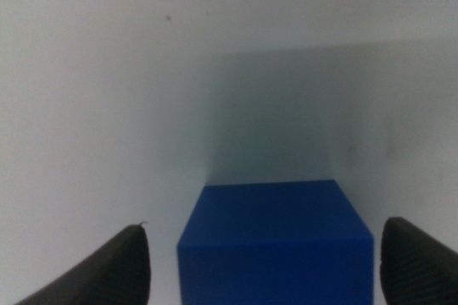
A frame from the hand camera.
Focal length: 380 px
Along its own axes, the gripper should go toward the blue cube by 0 cm right and 1 cm up.
